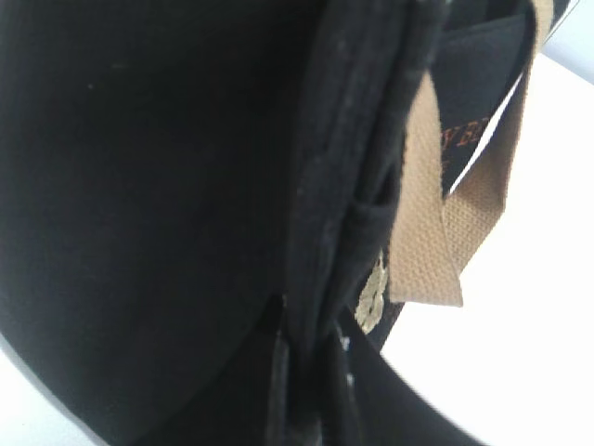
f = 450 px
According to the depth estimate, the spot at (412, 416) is 7 cm from the camera.
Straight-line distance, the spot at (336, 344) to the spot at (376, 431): 3 cm.
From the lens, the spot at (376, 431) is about 6 cm away.
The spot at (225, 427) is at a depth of 6 cm.
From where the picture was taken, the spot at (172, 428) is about 7 cm away.
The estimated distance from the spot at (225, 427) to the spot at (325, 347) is 3 cm.
